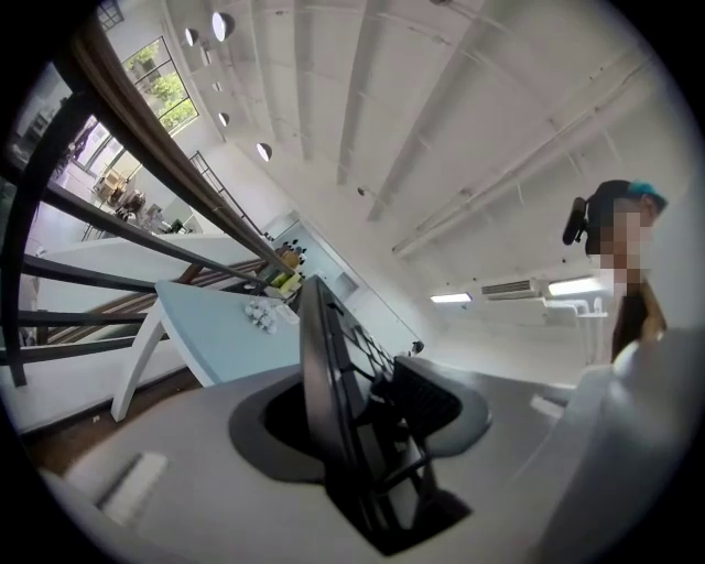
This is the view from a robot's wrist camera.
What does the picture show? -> A tilted fisheye view of a bright white room with a black object in front, a pale blue table, a dark railing on the left and a person in a cap on the right.
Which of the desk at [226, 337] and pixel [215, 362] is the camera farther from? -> The desk at [226, 337].
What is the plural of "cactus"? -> Cacti or cactuses
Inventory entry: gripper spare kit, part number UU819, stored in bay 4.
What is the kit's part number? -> UU819
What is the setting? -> A white indoor room with a high ceiling
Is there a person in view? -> Yes, there is a person on the right side.
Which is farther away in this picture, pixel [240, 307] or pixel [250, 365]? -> Pixel [240, 307].
